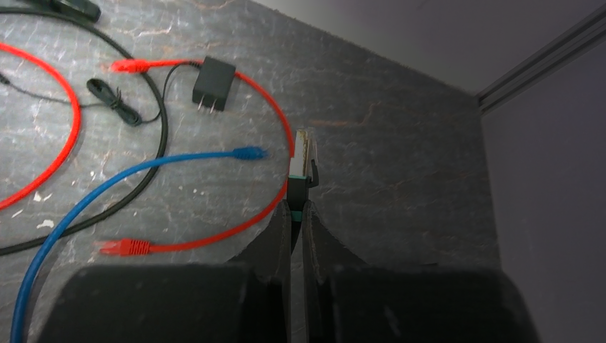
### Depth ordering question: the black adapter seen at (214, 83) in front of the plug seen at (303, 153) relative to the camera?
no

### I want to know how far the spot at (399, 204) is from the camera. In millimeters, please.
383

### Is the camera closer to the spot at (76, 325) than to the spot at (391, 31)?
yes

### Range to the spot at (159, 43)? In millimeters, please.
351

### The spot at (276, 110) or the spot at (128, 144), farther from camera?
spot at (276, 110)

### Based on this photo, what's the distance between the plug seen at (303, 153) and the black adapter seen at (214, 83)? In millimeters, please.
227

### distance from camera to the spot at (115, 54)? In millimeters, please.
327

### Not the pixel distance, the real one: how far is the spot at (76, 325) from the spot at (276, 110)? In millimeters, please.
350

